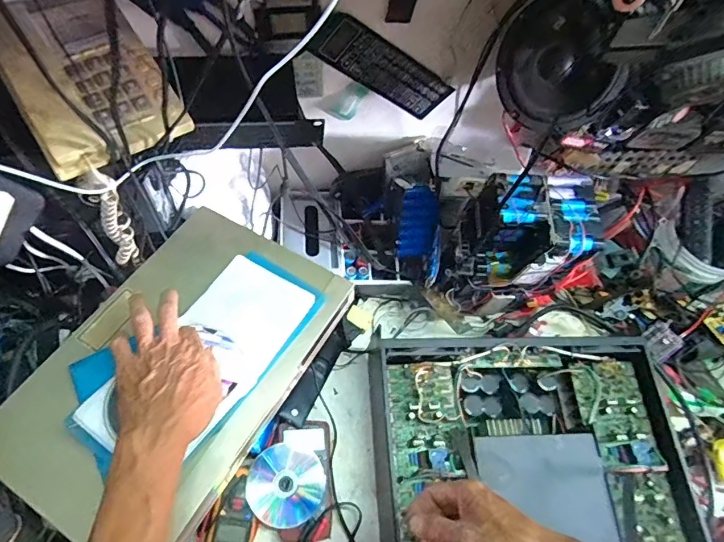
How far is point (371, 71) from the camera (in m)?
0.64
